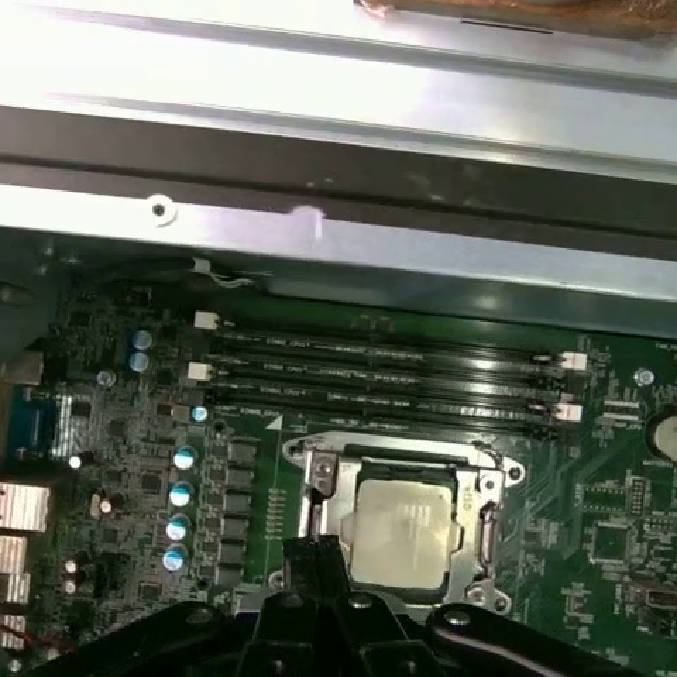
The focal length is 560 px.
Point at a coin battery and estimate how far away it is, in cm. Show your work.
Pixel: (674, 433)
Opposite edges: (675, 413), (675, 463)
Span in the image = 463 − 413 = 50 px
Actual span ≈ 2.1 cm
Distance from the camera = focal length × actual span / span in the image = 560 × 2.1 / 50 = 23.5 cm
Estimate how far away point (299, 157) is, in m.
0.086
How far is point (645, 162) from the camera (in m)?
0.264
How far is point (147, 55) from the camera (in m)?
0.259
